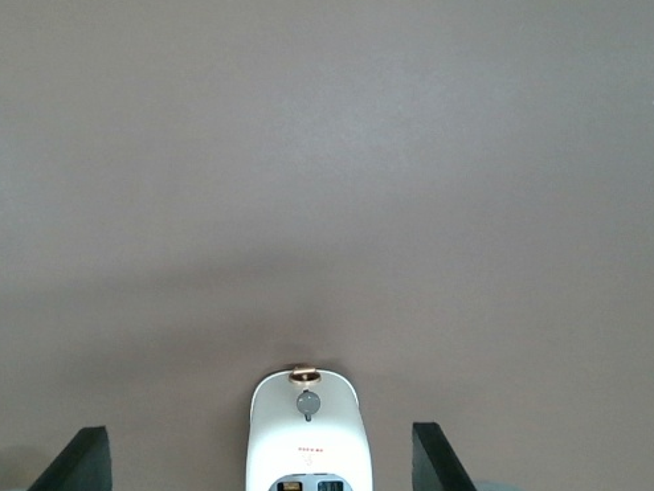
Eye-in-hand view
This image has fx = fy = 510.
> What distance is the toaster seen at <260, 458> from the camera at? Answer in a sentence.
Relative to the camera, the toaster seen at <260, 458> sits at a depth of 54.3 centimetres.
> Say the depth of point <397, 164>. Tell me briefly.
In camera coordinates, point <397, 164> has a depth of 63.4 centimetres.
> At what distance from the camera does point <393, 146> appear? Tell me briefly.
The picture puts point <393, 146> at a depth of 63.1 centimetres.
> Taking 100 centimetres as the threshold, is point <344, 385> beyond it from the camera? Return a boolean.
False
